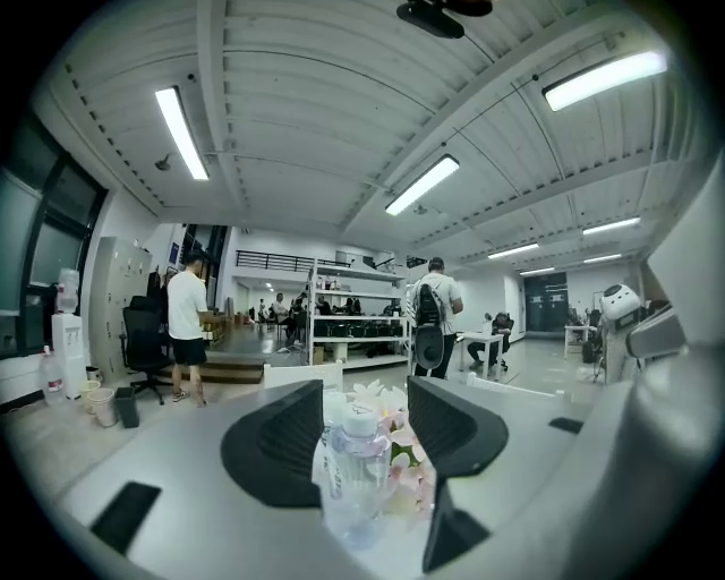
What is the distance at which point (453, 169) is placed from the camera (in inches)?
53.02

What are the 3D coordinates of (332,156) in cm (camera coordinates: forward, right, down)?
(167.9, -39.9, -162.8)

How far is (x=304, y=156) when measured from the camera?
1.641 m

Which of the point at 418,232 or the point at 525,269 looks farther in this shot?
the point at 525,269

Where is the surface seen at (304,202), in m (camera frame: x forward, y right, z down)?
(2.574, -1.043, -1.550)

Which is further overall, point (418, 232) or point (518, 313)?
point (518, 313)

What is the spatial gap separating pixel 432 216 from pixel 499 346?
2.540 m

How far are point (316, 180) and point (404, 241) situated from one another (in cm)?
262.1

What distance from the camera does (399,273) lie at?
350.7 cm

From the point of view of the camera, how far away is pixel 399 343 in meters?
3.702

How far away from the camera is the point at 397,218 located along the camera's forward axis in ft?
10.099

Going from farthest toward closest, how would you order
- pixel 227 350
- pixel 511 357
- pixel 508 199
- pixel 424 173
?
1. pixel 511 357
2. pixel 227 350
3. pixel 508 199
4. pixel 424 173

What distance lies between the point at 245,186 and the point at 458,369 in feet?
15.785

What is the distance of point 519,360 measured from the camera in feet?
9.642

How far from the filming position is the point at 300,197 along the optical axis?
2441mm

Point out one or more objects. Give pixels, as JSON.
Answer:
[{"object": "clear bottle", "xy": [355, 471]}]

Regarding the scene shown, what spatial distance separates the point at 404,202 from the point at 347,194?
96.7cm

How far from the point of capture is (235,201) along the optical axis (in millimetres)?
2048
